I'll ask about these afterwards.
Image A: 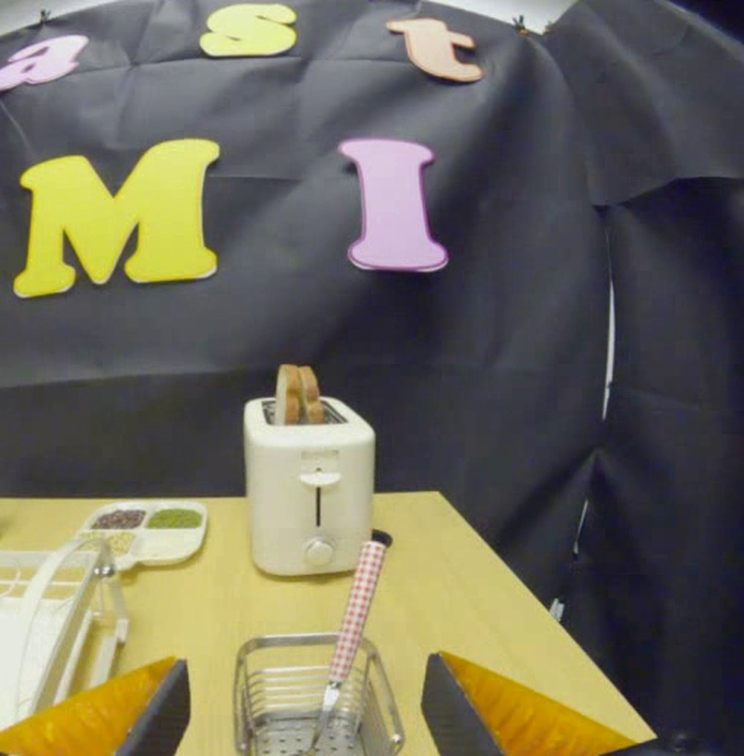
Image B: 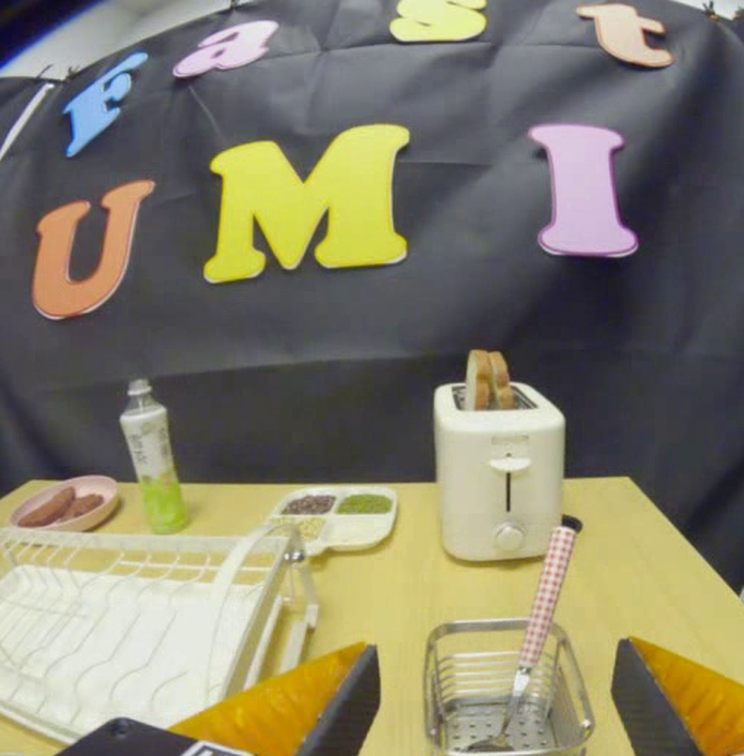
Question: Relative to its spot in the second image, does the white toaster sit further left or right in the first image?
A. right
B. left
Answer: B

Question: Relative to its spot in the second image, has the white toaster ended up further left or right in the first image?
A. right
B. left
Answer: B

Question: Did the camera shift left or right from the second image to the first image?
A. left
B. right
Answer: B

